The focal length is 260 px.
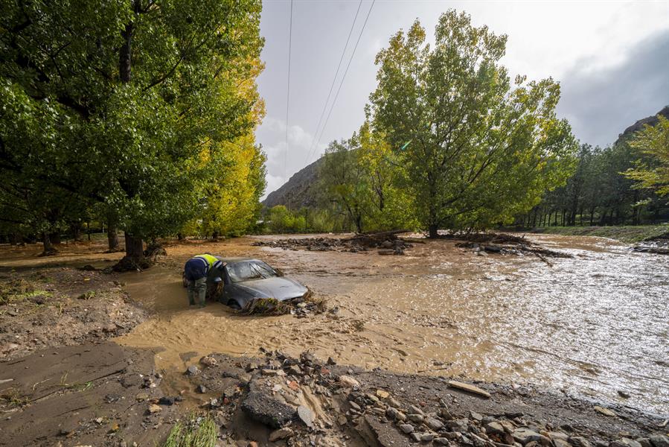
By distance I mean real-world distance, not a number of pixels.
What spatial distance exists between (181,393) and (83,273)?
8.73 metres

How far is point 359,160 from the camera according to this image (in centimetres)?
2828

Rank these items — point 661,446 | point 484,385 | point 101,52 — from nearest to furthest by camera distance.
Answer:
point 661,446, point 484,385, point 101,52

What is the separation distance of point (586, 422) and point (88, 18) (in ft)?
44.4

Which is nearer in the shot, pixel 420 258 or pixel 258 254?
pixel 420 258

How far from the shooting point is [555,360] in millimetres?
4246

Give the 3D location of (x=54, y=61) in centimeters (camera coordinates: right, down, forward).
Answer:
(-875, -506, 806)

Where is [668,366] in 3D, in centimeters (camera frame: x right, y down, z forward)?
(523, 223, 403)

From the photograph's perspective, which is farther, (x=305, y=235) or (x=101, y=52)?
(x=305, y=235)

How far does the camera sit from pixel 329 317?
602 centimetres

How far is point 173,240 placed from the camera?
24.4m

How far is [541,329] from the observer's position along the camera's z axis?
541 cm

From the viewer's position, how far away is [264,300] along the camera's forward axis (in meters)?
6.18

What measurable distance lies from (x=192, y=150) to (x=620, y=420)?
12.9m

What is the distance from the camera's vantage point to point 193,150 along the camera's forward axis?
10617 mm

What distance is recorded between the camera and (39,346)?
404cm

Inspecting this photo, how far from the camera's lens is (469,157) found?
62.7 feet

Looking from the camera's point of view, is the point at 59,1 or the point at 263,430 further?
the point at 59,1

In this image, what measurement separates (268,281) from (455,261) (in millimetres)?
9876

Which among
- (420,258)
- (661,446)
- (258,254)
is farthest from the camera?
(258,254)

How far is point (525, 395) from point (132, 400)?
4622 millimetres

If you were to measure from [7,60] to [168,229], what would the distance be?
6.37m

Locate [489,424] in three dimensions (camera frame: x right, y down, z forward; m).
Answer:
(1.48, 1.92, 2.46)
